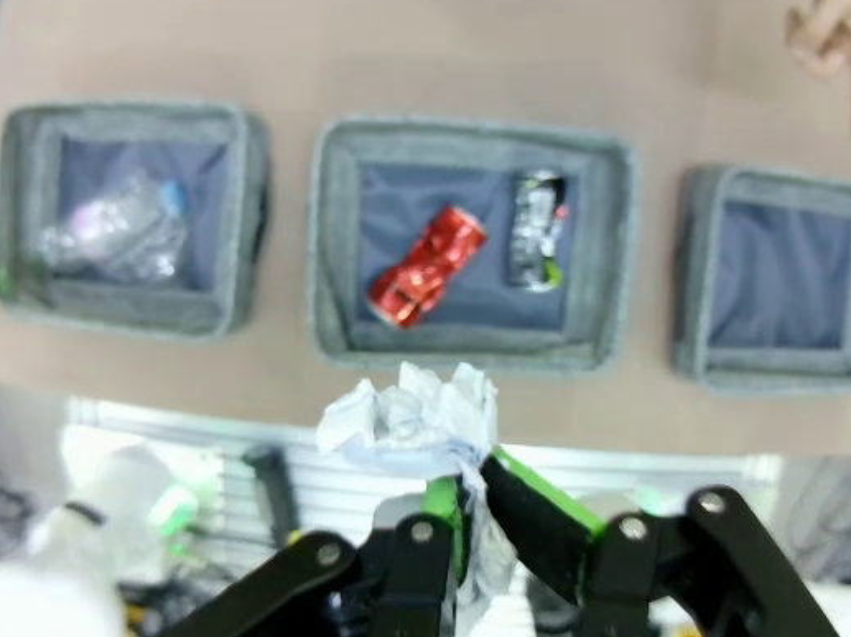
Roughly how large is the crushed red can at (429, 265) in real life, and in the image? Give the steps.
Real size ~ 12.4 cm
Opposite edges: (382, 317), (474, 218)
Size in the image = sqrt((474 - 382)**2 + (317 - 218)**2) = 135 px
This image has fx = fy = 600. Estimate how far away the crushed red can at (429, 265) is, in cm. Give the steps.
Distance = focal length * real size / size in the image = 600 * 12.4 / 135 = 55.1 cm
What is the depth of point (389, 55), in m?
0.567
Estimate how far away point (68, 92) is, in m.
0.558
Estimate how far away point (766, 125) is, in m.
0.587
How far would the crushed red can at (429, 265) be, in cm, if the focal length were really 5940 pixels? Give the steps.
Distance = focal length * real size / size in the image = 5940 * 12.4 / 135 = 545.6 cm
